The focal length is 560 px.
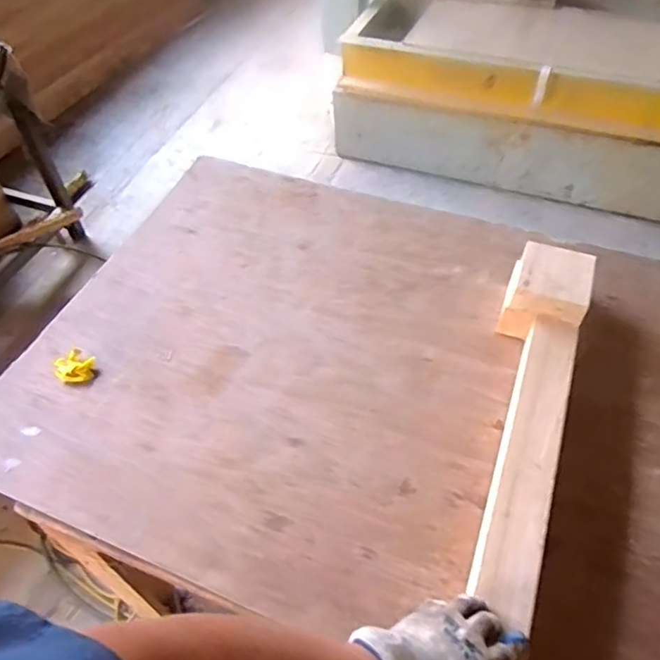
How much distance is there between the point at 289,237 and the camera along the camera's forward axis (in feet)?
3.621

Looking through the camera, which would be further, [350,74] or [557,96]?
[350,74]

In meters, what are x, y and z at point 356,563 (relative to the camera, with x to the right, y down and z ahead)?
(0.035, 0.302, 0.714)

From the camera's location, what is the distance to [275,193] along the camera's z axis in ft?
3.926

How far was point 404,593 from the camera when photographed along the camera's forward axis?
0.694 metres

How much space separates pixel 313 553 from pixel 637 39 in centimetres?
219.7

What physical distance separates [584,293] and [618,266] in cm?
25.0

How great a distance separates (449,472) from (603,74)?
5.625 feet

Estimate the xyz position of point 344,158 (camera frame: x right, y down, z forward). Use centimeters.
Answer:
(6.3, -76.4, 249.2)

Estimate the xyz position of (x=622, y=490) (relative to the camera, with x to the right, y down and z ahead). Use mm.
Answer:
(392, 215, 746)

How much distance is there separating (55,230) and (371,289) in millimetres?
1736

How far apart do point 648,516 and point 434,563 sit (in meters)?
0.303

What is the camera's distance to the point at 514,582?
63.1 cm

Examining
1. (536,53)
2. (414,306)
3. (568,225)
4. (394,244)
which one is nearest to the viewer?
(414,306)

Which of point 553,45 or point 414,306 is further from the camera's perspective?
point 553,45

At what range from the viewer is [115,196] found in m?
2.647

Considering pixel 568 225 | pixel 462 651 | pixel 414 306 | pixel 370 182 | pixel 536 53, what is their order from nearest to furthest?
pixel 462 651, pixel 414 306, pixel 536 53, pixel 568 225, pixel 370 182

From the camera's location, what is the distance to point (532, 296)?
850 millimetres

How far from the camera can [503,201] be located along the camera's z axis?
7.603 ft

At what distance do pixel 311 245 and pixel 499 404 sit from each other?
0.470m

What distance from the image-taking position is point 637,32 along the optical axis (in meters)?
2.064

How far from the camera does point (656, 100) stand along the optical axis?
1.850 metres

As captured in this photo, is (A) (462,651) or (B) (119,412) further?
(B) (119,412)
